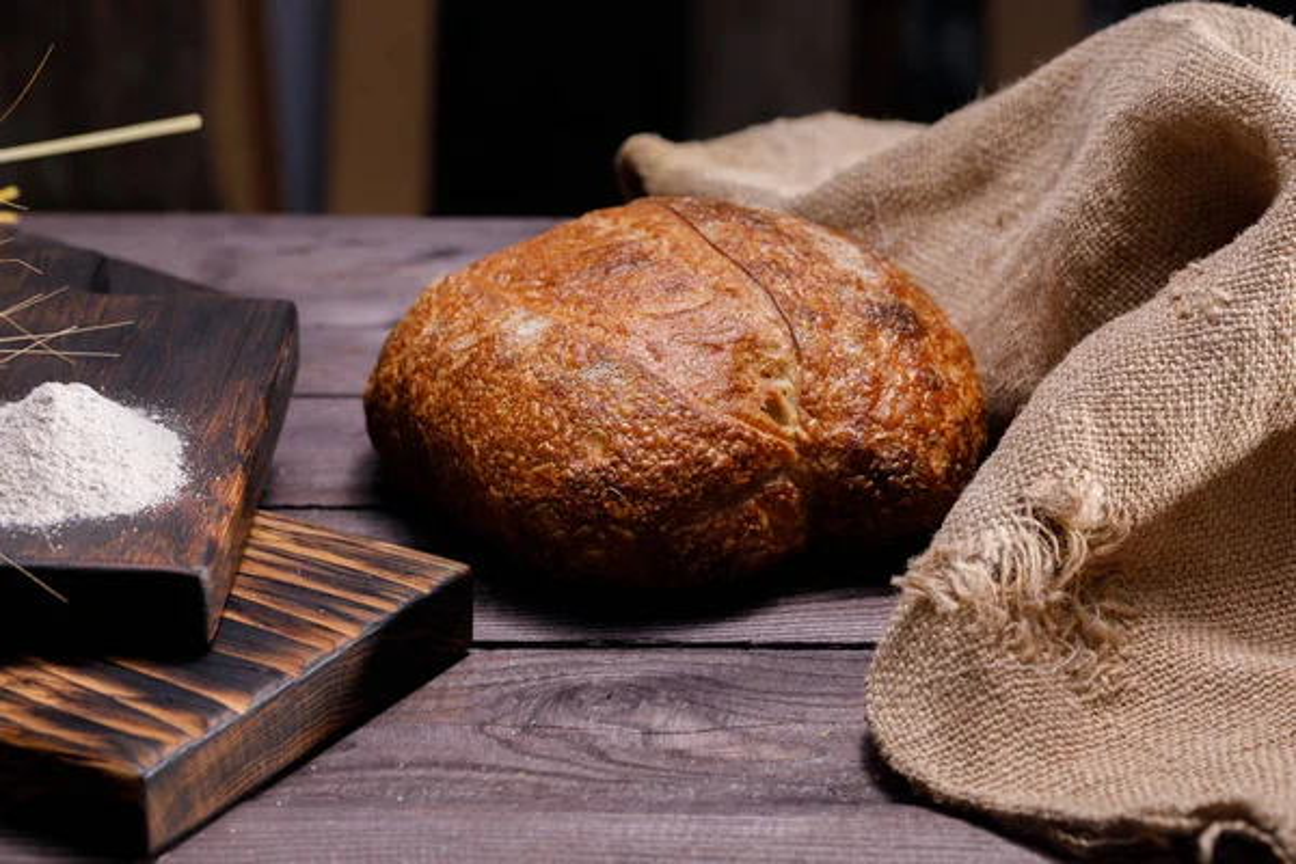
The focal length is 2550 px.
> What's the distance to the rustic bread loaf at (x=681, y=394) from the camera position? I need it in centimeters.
About 93.0cm.
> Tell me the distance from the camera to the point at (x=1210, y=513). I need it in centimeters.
The camera is 91.1cm from the point at (x=1210, y=513).
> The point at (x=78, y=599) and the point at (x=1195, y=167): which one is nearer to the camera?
The point at (x=78, y=599) is closer to the camera.
